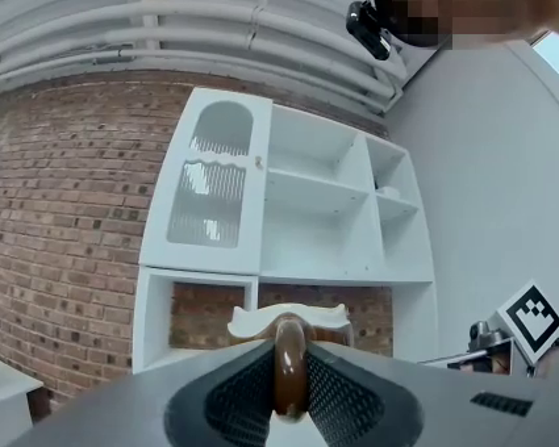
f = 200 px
Compare the depth of the point at x=413, y=200 and the point at x=257, y=216; which is closer to the camera?

the point at x=257, y=216

If I'm looking through this camera, how far away is the point at x=180, y=213? (in inches) Roughly is fine.

about 20 inches

distance camera the point at x=104, y=226
(in inches) Roughly is fine.

about 28 inches

Camera-to-point at x=462, y=341 range? (in inches) Roughly is fine.

about 28 inches

